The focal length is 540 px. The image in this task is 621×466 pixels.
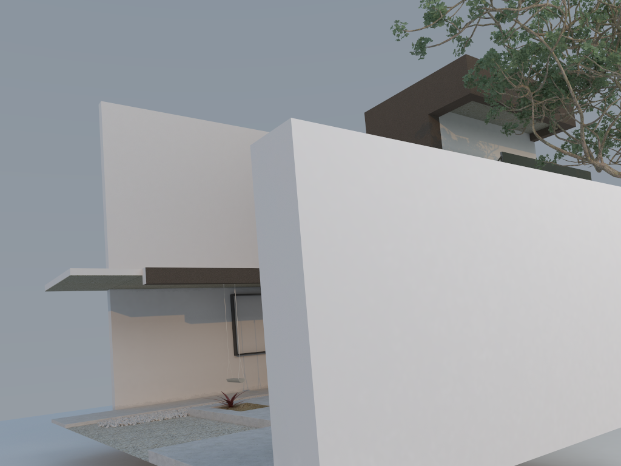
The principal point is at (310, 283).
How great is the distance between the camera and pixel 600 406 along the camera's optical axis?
189 inches

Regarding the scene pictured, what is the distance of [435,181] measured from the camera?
3.85 meters

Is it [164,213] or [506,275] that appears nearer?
[506,275]

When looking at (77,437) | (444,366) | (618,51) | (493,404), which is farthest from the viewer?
(77,437)

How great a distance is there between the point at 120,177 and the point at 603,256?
27.6 ft

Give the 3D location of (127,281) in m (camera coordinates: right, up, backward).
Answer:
(-3.07, 0.03, -9.00)

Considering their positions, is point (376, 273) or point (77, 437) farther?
point (77, 437)

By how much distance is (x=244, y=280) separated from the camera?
9288 mm

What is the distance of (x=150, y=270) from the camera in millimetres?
8335

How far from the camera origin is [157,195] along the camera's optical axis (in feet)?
34.9

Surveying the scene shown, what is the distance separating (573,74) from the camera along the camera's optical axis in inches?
308

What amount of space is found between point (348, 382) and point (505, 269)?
5.99ft

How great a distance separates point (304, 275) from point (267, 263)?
0.41 meters

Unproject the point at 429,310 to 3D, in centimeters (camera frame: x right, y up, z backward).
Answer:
(81, -18, -364)

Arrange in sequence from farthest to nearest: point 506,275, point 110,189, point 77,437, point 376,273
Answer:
point 77,437 → point 110,189 → point 506,275 → point 376,273

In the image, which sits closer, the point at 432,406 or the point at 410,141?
the point at 432,406

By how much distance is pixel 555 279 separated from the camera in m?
4.63

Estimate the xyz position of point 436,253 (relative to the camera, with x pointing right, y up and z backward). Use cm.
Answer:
(89, 21, -376)

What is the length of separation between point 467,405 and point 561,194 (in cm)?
233

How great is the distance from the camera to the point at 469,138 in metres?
11.0

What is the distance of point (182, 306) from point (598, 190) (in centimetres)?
771

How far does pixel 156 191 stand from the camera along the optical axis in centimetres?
1062

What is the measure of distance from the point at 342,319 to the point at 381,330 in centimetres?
31
